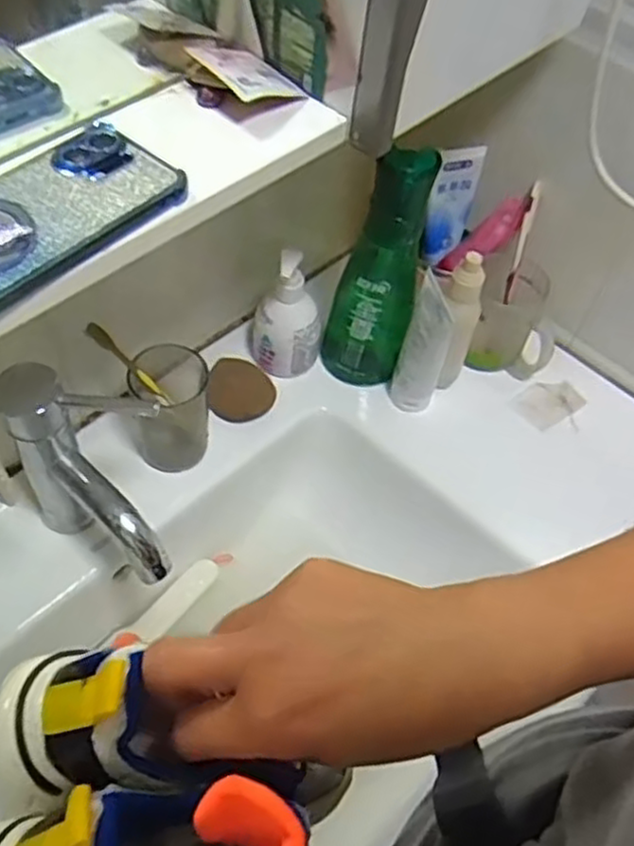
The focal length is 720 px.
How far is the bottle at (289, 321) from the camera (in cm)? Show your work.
Opposite edges: (293, 248), (280, 379)
True span ≈ 12.9 cm
Apparent span = √((293 - 280)² + (379 - 248)²) = 132 px
Distance from the camera = focal length · true span / apparent span = 720 · 12.9 / 132 = 70.4 cm
